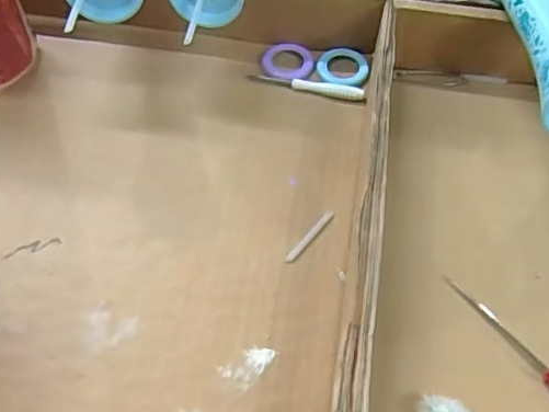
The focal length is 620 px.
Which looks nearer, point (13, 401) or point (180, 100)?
point (13, 401)

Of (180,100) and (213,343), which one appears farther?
(180,100)

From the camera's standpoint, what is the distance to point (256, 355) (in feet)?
1.137

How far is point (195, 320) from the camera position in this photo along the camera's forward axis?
14.06 inches

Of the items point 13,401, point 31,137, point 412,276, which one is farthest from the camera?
point 31,137

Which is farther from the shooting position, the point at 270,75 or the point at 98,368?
the point at 270,75

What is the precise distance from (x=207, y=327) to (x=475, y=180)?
0.645ft

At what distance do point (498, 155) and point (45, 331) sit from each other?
0.306 metres

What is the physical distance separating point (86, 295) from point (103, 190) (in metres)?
0.074

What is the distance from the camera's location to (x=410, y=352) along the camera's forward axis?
345 mm

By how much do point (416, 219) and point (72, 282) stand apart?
215 mm

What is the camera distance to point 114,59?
46.9cm

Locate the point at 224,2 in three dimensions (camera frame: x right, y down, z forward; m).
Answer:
(-0.032, -0.130, 0.399)

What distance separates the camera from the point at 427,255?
38.0 centimetres

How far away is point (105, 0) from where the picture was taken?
0.405 m

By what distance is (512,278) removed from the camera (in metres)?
0.370

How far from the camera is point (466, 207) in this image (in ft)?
1.302

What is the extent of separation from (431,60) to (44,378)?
0.328 meters

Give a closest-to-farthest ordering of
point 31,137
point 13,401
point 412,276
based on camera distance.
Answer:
point 13,401, point 412,276, point 31,137

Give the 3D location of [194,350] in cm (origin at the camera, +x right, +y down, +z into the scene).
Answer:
(-4.5, 8.0, 34.8)

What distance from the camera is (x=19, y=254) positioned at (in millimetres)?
378

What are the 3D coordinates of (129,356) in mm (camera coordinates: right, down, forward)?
(-80, 84, 345)

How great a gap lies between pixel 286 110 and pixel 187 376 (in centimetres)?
19.9
